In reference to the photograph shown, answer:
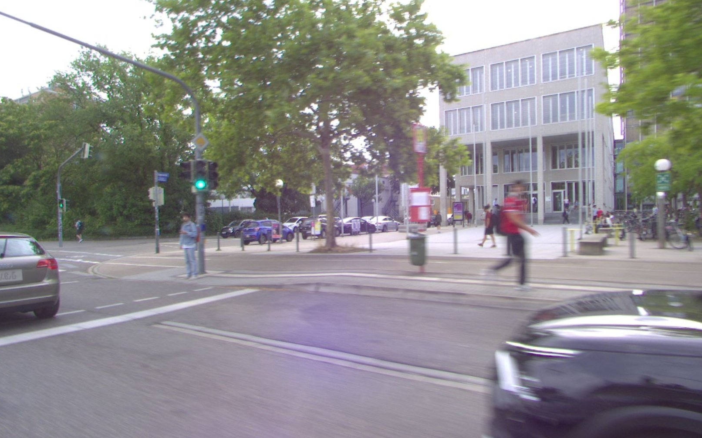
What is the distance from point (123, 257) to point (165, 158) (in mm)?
21177

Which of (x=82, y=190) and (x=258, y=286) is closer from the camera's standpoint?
(x=258, y=286)

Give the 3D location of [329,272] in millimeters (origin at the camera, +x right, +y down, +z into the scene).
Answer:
(-541, 1276, 10670)

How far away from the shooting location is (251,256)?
1630 cm

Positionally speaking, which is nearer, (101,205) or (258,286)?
(258,286)

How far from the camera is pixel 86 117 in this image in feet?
106

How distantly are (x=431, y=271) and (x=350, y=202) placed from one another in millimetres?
65006

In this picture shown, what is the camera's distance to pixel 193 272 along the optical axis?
12.0 metres

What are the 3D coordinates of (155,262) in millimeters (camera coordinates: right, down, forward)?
(-7336, 1581, 16357)

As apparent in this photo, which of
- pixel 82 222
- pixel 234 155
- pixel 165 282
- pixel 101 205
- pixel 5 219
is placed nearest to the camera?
pixel 165 282

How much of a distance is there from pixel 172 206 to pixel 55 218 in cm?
872

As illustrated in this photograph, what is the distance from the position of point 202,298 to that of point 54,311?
2.44 metres

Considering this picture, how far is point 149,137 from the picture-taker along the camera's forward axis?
33325 mm

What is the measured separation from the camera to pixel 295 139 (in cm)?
1994

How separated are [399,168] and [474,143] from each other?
3135cm

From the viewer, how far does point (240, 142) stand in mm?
17970

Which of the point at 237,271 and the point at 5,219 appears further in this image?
the point at 5,219

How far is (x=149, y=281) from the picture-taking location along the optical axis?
39.0ft

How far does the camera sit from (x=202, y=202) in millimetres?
40263

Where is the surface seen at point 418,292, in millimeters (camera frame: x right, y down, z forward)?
(1227, 1290, 7745)

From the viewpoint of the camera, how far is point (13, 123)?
3780 centimetres

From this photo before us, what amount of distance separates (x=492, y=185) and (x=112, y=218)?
3779 cm

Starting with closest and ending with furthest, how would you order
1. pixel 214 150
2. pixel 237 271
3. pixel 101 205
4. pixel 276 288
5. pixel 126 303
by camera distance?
pixel 126 303, pixel 276 288, pixel 237 271, pixel 214 150, pixel 101 205
